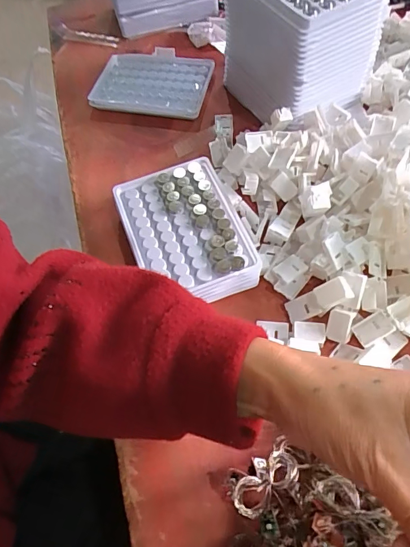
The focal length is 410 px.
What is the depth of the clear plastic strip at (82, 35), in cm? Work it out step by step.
Edge pixels: (53, 29), (118, 45)
Actual size ~ 8.9 cm
Size in the image = sqrt((118 - 53)**2 + (45 - 29)**2) = 67 px
Depth = focal length * actual size / size in the image = 410 * 8.9 / 67 = 54.5 cm
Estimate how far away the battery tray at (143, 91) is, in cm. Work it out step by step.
Edge pixels: (96, 81), (206, 92)
Actual size ~ 13.2 cm
Size in the image = sqrt((206 - 96)**2 + (92 - 81)**2) = 111 px
Depth = focal length * actual size / size in the image = 410 * 13.2 / 111 = 48.8 cm
